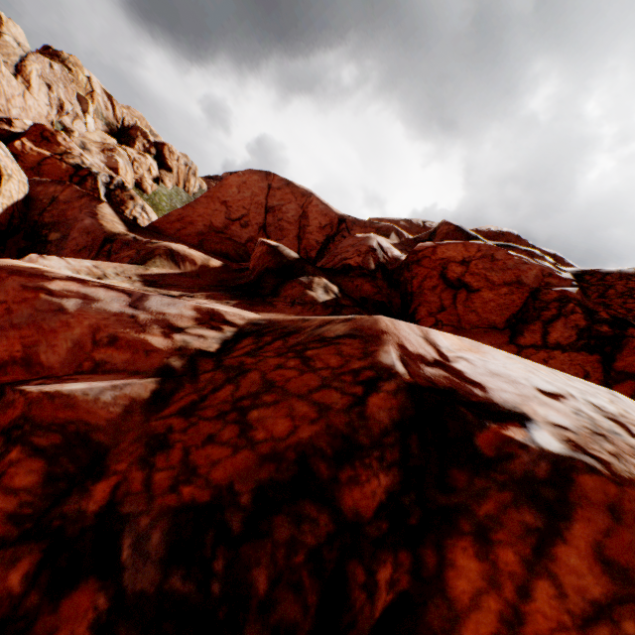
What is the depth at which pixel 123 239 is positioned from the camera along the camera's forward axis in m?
17.5

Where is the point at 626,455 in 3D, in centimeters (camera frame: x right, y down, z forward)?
(372, 166, 382)

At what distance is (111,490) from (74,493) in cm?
44

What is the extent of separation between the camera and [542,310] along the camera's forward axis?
12.4m

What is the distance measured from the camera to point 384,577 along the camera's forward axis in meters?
3.24

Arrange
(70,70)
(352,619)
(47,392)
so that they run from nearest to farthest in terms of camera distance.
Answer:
(352,619) < (47,392) < (70,70)

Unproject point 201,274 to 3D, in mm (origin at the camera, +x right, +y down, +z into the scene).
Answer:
(-6098, -2277, 16750)

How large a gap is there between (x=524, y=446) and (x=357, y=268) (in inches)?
568

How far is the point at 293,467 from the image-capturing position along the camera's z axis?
3.30m

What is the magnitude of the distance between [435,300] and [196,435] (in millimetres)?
12462

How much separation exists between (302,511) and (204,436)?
1.47 meters

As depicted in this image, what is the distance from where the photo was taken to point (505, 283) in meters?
13.4

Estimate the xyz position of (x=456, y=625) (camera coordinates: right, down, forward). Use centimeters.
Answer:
(134, 297, 306)

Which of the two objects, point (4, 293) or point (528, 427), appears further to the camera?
point (4, 293)

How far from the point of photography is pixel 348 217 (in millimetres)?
25516

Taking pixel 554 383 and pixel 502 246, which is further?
pixel 502 246

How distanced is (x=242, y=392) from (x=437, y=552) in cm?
286

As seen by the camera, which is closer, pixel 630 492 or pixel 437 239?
pixel 630 492

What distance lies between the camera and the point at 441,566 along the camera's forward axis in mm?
3279

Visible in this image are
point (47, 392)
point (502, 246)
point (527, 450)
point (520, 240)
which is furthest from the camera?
point (520, 240)

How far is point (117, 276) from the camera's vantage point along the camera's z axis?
42.4 ft

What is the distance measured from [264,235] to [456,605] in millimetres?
26423

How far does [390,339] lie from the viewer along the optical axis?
4.80 m
